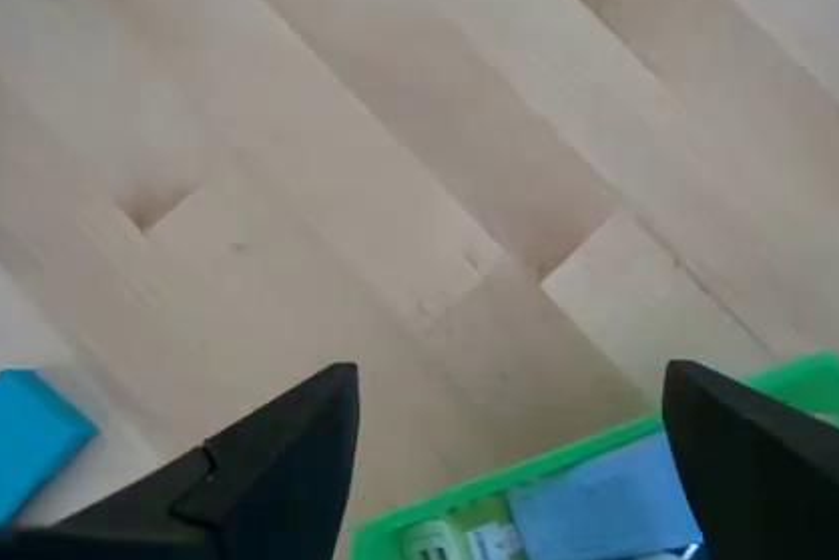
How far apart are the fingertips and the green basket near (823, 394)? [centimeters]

12.8 centimeters

